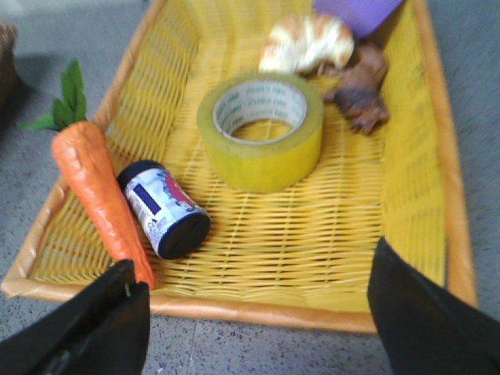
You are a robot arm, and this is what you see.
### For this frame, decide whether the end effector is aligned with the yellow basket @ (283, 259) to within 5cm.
no

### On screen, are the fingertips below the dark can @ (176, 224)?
Yes.

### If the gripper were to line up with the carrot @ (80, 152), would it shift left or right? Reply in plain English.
From what I can see, left.

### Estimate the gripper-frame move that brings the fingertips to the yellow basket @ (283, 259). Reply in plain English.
Shift 2.4cm to the right, 9.1cm down and 15.7cm forward.

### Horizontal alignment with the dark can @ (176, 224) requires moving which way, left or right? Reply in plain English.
Should be left.

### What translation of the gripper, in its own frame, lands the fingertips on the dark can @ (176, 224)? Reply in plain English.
The fingertips will meet the dark can @ (176, 224) after a gripper-frame move of 5.5cm to the left, 5.7cm down and 14.8cm forward.

